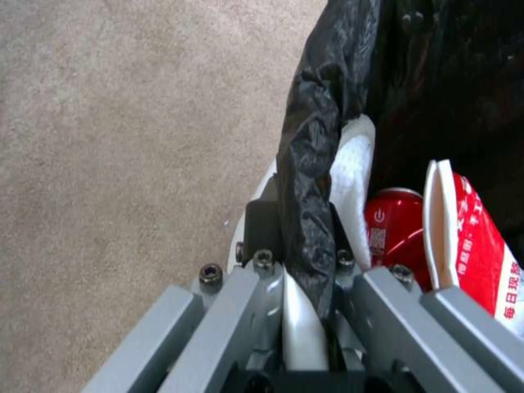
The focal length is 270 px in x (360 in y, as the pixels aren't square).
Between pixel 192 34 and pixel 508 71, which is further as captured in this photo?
pixel 192 34

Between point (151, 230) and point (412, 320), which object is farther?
point (151, 230)

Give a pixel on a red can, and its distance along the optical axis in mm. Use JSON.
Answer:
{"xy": [395, 230], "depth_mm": 181}

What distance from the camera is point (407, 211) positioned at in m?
0.179

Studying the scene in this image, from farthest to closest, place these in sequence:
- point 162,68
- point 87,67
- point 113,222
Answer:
point 162,68, point 87,67, point 113,222

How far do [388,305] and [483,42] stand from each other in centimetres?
15.7

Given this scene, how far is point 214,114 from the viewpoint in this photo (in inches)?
18.34

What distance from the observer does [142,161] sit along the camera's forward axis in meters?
0.391

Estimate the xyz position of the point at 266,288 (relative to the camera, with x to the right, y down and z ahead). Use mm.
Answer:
(1, 22, 85)

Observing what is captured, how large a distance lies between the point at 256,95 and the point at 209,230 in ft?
0.753

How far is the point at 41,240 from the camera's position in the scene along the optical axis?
12.36 inches

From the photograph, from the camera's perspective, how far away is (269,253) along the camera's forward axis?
0.303 ft

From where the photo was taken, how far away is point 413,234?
0.175 m

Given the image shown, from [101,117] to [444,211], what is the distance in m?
0.423

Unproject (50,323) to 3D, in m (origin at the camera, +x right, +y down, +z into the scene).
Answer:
(-0.235, 0.107, 0.294)

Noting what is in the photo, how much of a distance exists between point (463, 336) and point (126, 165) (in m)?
0.401

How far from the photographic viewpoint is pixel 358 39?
111 mm

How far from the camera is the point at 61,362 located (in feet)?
0.942
